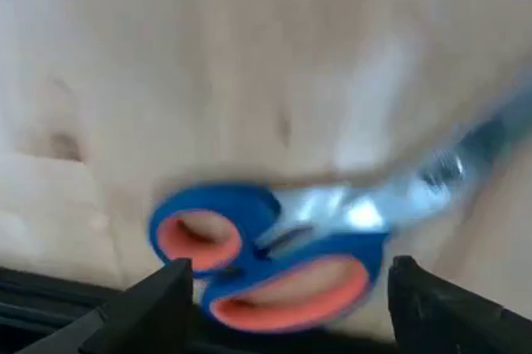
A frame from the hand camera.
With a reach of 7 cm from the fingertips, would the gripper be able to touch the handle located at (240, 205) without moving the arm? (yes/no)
Yes
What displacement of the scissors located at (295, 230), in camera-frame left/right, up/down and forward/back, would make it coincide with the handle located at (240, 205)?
Left by 2.0 cm, then up by 0.9 cm, then back by 0.8 cm
